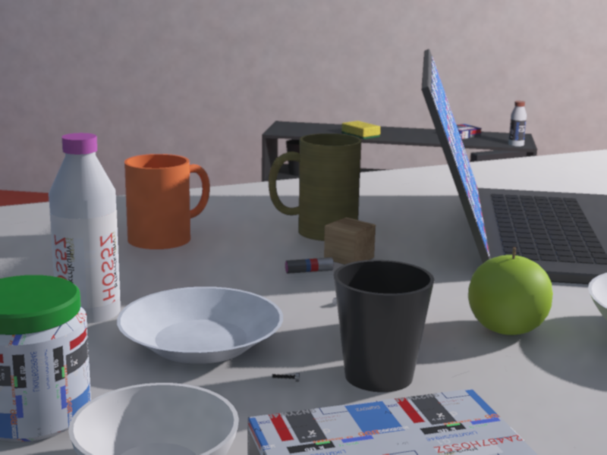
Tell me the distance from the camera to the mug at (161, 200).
40.1 inches
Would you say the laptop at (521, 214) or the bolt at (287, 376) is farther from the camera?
the laptop
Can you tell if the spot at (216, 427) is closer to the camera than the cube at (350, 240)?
yes
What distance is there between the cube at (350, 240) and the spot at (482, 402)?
16.5 inches
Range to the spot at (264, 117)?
173.2 inches
